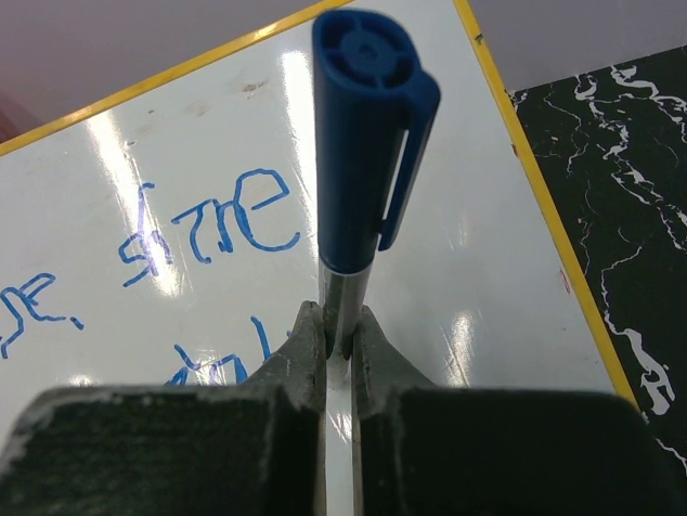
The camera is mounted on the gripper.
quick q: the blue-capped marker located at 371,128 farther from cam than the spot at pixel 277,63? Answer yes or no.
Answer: No
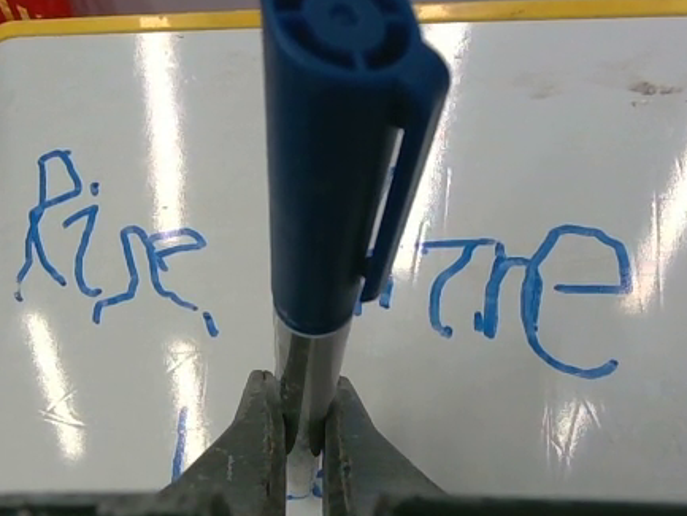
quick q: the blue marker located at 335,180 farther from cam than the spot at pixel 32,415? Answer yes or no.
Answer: No
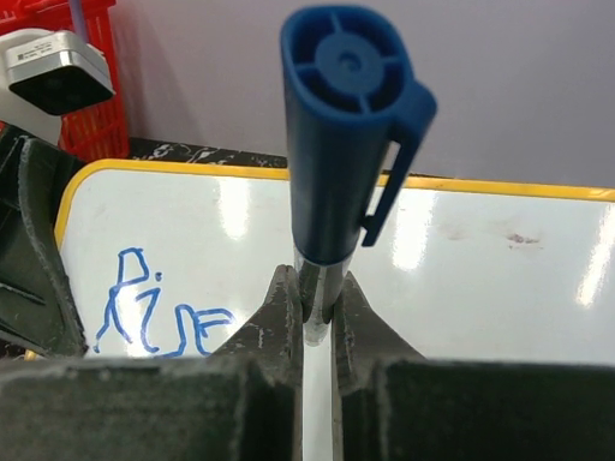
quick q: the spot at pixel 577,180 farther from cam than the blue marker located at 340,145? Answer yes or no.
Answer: Yes
